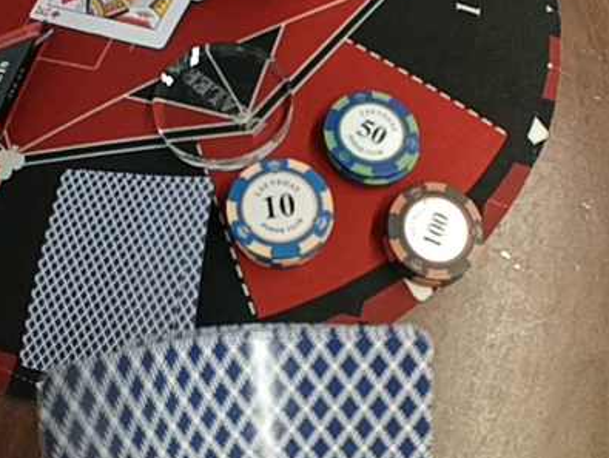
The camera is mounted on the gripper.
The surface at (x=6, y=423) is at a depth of 18 cm.
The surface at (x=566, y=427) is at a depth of 19 cm.
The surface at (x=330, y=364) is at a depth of 6 cm.
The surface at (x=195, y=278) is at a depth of 19 cm.
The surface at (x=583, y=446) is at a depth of 18 cm.
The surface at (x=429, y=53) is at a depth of 24 cm.
